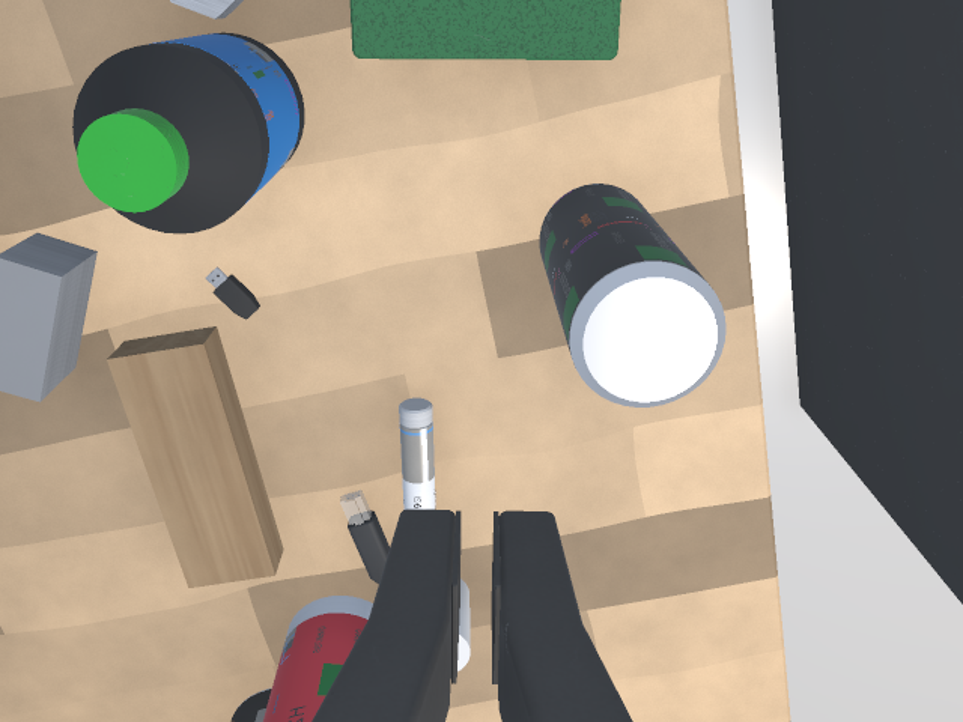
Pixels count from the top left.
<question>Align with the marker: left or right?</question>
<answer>left</answer>
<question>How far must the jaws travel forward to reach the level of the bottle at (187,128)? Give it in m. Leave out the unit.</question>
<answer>0.159</answer>
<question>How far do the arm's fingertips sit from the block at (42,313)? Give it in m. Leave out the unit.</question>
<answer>0.302</answer>
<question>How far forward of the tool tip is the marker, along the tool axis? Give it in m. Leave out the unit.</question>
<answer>0.259</answer>
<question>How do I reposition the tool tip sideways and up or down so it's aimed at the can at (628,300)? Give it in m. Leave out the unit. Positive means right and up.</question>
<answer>+0.048, +0.001</answer>
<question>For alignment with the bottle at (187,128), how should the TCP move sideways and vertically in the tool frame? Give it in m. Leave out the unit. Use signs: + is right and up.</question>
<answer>-0.095, +0.053</answer>
